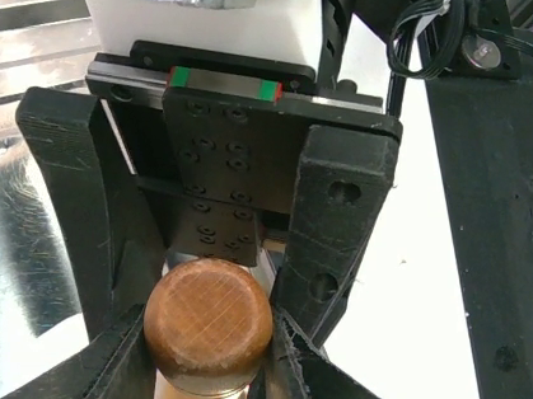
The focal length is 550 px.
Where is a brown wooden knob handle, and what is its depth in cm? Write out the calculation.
Location: (209, 308)
Endpoints: (148, 303), (265, 351)
Size in pixels = √((265 − 148)² + (351 − 303)²) = 126 px
Real size ≈ 2.6 cm
Distance from the camera = focal length × real size / size in pixels = 550 × 2.6 / 126 = 11.3 cm
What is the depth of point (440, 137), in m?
0.378
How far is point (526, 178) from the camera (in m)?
0.381
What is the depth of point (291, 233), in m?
0.145
